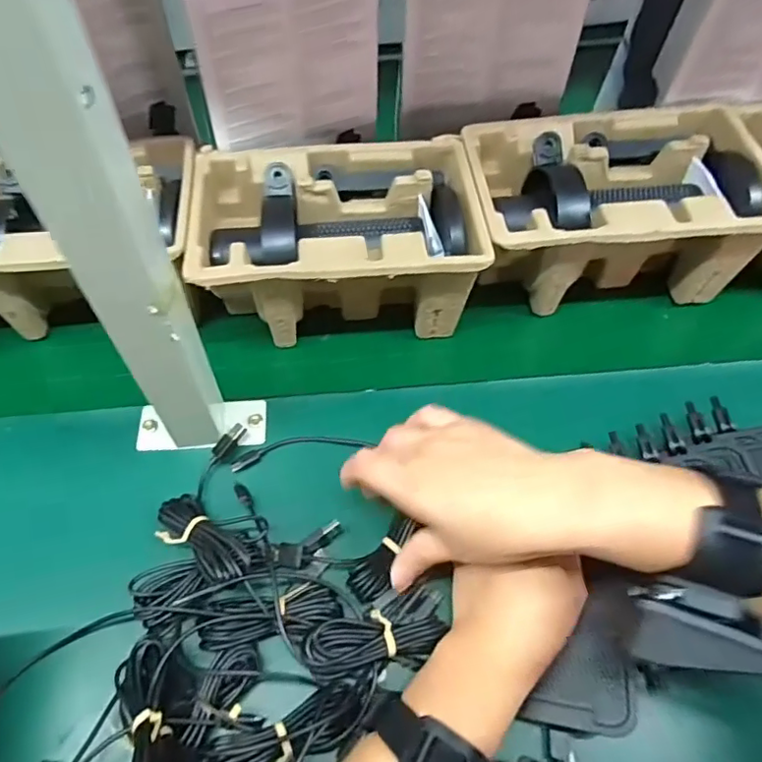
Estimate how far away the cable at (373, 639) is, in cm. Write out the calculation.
Endpoints: (305, 667), (442, 615)
True span ≈ 8.9 cm
Span in pixels = √((442 − 305)² + (667 − 615)²) = 147 px
Focal length ≈ 570 px
Distance from the camera = focal length × true span ÷ span in pixels = 570 × 8.9 ÷ 147 = 34.5 cm
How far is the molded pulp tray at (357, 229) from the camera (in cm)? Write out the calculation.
Endpoints: (182, 262), (492, 244)
True span ≈ 26.7 cm
Span in pixels = √((492 − 182)² + (262 − 244)²) = 311 px
Distance from the camera = focal length × true span ÷ span in pixels = 570 × 26.7 ÷ 311 = 48.9 cm
